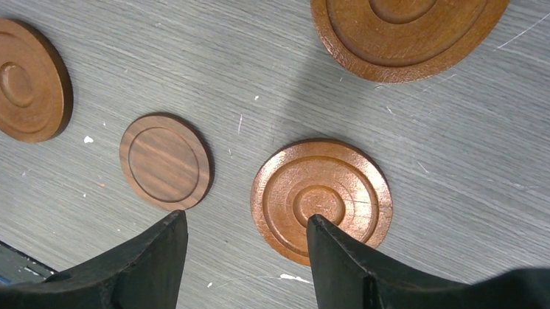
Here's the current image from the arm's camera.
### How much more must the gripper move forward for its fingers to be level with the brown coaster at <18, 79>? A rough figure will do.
About 0.18 metres along the axis.

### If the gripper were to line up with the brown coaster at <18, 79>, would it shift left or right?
Left, no doubt.

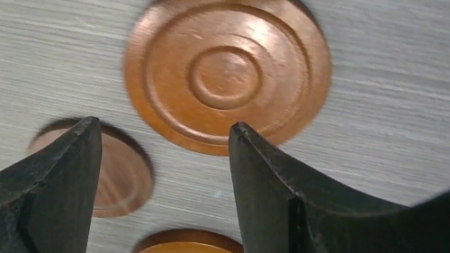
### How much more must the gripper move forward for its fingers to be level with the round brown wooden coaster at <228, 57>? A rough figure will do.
About 0.06 metres along the axis.

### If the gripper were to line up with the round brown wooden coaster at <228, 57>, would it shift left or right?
Right, no doubt.

